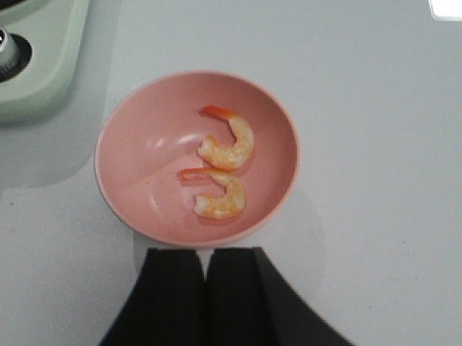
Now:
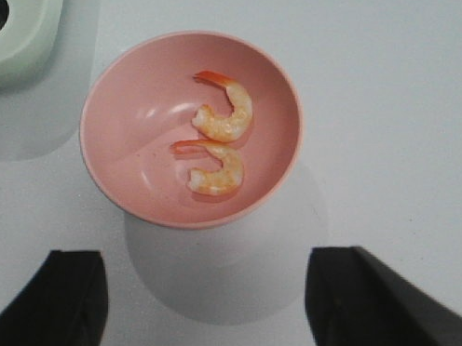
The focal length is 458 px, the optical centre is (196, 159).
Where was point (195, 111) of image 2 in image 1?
[200, 141]
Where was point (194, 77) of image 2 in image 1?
[199, 111]
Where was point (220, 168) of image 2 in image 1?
[224, 194]
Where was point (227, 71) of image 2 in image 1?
[230, 105]
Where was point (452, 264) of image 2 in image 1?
[443, 285]
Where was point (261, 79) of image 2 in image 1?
[261, 112]
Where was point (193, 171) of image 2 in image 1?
[198, 196]
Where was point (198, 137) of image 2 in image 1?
[203, 165]
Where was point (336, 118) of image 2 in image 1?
[331, 149]
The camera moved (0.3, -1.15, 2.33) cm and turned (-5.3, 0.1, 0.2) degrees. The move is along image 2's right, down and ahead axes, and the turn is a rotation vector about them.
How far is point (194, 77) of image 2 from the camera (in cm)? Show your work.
Match in image 1: (199, 111)
Lens distortion: small
With the camera's turn undone = (199, 111) rotated by (5.3, -0.1, -0.2) degrees = (198, 68)
Shift in y = 68 - 77 = -9 px, too small to triangulate
Depth by eye ≈ 32.8 cm
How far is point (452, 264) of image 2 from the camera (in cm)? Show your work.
Match in image 1: (443, 285)
Lens distortion: small
With the camera's turn undone = (443, 285) rotated by (5.3, -0.1, -0.2) degrees = (437, 240)
Shift in y = 240 - 264 = -24 px
Pixels from centre = 240 - 159 = 81 px
Depth = (focal length * move down - pixels from centre * move ahead) / shift = (458 * (-1.15) - 81 * 2.33) / (-24) = (-526.7 - 188.73) / (-24) = -715.43 / (-24) = 29.8 cm
